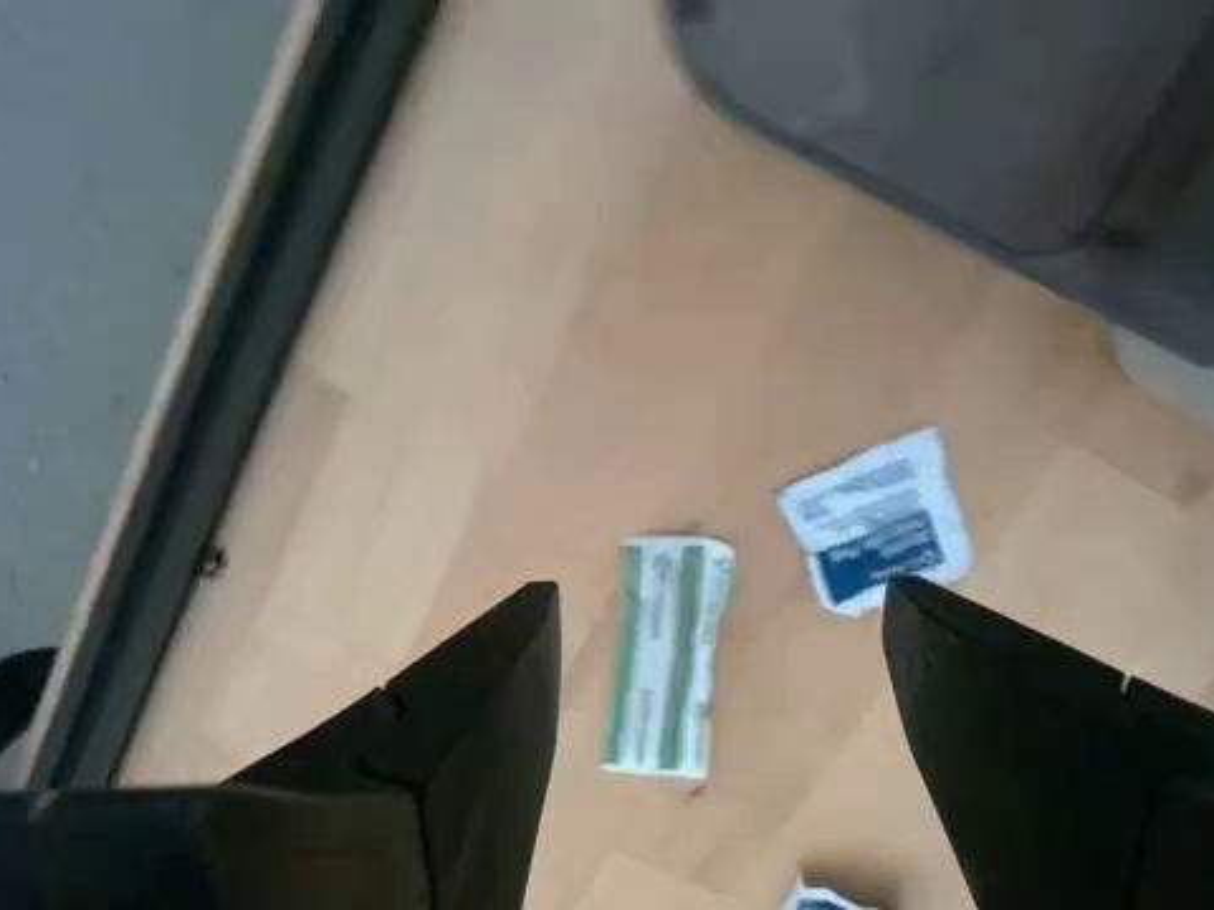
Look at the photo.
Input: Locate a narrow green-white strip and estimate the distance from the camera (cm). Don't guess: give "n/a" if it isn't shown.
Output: x=666, y=655, 25.8cm
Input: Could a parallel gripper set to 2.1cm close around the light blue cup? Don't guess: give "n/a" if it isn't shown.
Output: n/a
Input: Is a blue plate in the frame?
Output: No
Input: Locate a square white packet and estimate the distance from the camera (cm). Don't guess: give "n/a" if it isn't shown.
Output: x=876, y=516, 24.3cm
